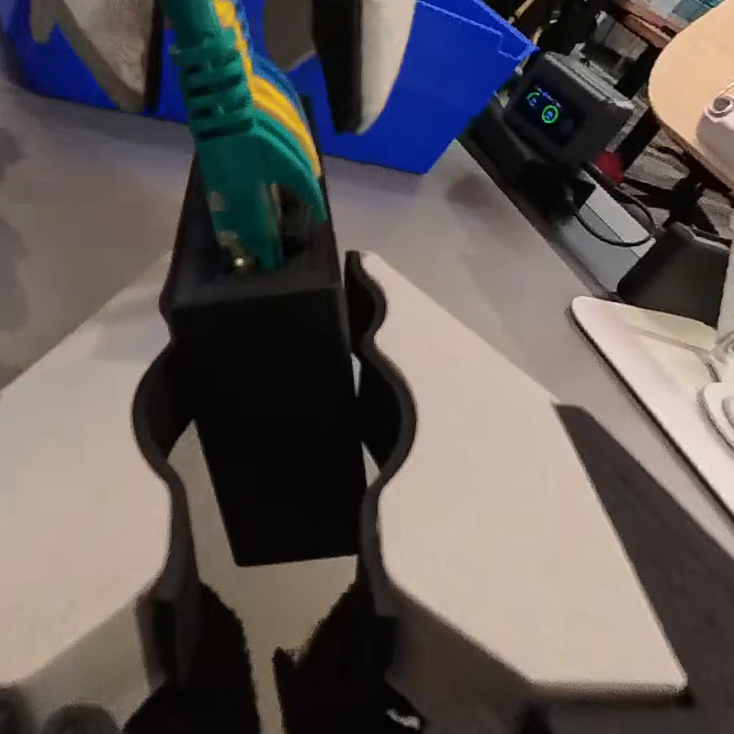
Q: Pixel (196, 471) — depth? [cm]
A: 22.3 centimetres
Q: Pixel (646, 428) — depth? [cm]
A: 39.8 centimetres
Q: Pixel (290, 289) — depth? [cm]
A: 9.7 centimetres
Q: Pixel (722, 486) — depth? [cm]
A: 38.2 centimetres
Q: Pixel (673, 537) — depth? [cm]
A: 8.1 centimetres
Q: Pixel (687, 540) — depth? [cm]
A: 8.1 centimetres
